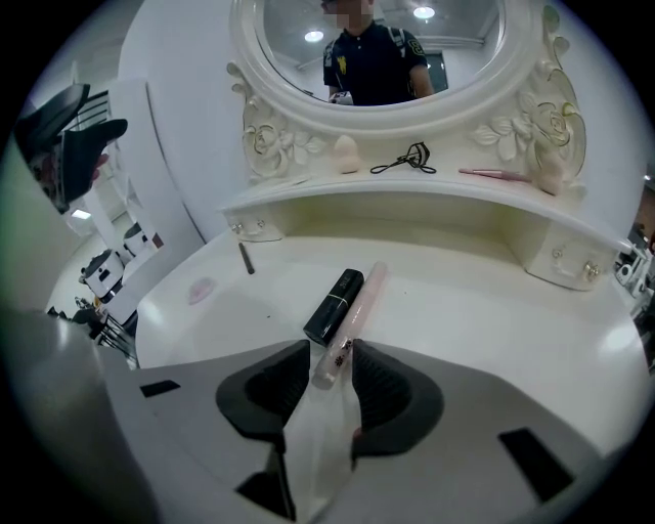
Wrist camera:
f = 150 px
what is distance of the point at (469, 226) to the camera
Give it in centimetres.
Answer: 19.9 cm.
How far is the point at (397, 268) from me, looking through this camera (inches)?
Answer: 6.7 in.
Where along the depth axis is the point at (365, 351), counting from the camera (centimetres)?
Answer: 8.5 cm.
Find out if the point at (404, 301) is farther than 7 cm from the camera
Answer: Yes.
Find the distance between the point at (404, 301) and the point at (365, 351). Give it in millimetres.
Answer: 72 mm.
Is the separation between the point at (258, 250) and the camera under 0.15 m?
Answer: No.
